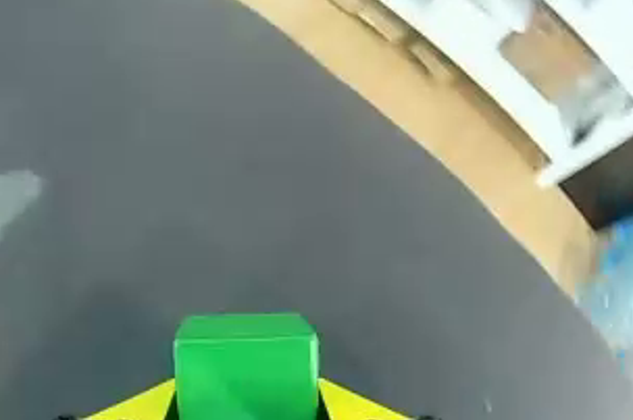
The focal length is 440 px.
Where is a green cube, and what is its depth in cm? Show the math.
Location: (246, 366)
Endpoints: (175, 389), (317, 389)
Apparent size = 317 - 175 = 142 px
Real size ≈ 3.5 cm
Depth = focal length · real size / apparent size = 440 · 3.5 / 142 = 10.8 cm
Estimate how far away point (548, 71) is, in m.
1.18
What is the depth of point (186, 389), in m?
0.10
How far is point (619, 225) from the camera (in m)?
1.23
